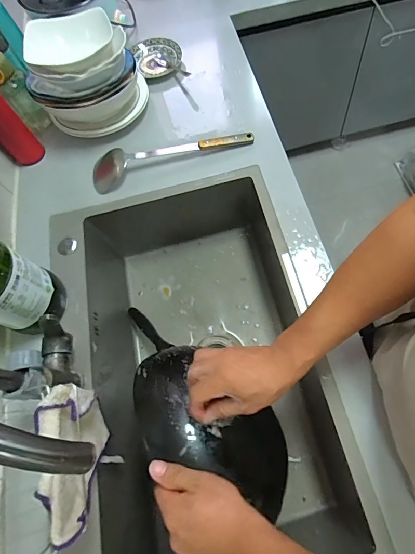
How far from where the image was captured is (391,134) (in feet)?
5.38

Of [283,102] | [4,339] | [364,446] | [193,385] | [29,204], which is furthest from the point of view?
[283,102]

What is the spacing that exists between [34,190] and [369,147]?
153.5cm

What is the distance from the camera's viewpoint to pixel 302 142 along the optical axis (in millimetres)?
1752

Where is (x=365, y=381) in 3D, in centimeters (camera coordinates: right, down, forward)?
(25.8, 16.4, 56.6)

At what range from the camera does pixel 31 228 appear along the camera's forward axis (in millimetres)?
819

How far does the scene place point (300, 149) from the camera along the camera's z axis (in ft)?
5.37

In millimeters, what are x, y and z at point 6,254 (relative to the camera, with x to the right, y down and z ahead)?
(-295, -40, 557)

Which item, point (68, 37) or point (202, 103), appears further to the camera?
point (202, 103)

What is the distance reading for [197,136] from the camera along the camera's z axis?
0.89m

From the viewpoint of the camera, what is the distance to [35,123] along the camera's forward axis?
2.782 feet

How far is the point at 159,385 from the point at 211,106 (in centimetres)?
67.0

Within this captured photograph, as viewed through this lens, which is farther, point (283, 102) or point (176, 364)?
point (283, 102)

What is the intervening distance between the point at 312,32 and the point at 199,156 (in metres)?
0.76

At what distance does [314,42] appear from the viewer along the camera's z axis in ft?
3.65

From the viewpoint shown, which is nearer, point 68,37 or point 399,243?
point 399,243

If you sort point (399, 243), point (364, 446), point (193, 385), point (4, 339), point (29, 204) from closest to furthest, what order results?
point (399, 243)
point (193, 385)
point (364, 446)
point (4, 339)
point (29, 204)

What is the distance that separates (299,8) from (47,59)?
0.74 m

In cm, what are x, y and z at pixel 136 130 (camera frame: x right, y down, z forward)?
(-17.5, -37.2, 85.1)

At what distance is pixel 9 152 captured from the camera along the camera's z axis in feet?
2.61

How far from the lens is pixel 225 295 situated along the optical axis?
0.87 metres

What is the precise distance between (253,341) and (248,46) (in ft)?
3.29

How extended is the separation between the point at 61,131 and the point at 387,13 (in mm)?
1139
